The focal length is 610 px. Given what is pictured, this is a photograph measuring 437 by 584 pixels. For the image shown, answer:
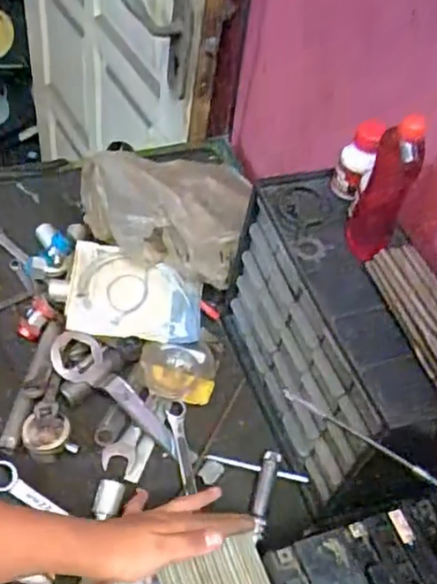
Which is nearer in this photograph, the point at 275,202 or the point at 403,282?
the point at 403,282

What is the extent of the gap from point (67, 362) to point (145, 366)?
3.63 inches

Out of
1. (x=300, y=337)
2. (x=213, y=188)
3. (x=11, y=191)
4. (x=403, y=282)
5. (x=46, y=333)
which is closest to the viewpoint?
(x=403, y=282)

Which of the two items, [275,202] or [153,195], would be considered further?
[153,195]

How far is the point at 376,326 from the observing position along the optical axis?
550 mm

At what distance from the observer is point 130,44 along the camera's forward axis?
1144 mm

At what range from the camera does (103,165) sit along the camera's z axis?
0.74m

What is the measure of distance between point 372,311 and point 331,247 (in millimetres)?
79

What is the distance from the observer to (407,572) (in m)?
0.51

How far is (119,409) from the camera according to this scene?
0.68 meters

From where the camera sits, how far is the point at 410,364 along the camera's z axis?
52.6 centimetres

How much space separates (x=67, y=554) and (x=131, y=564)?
54mm

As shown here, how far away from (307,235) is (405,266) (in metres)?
0.09

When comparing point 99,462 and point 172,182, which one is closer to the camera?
point 99,462

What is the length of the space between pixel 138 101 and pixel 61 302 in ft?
2.20

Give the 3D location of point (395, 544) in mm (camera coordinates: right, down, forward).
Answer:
(156, 223, 529)

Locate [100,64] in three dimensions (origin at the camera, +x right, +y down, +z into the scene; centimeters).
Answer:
(-23.8, -43.0, 127.3)

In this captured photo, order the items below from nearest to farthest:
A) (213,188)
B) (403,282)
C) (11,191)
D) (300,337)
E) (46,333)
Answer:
(403,282)
(300,337)
(46,333)
(213,188)
(11,191)

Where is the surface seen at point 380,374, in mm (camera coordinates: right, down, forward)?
(134, 72, 531)

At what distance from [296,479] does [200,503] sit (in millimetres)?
133

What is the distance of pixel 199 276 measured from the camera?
74.1 centimetres

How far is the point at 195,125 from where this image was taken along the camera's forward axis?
99.8 cm

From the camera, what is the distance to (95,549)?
448 millimetres
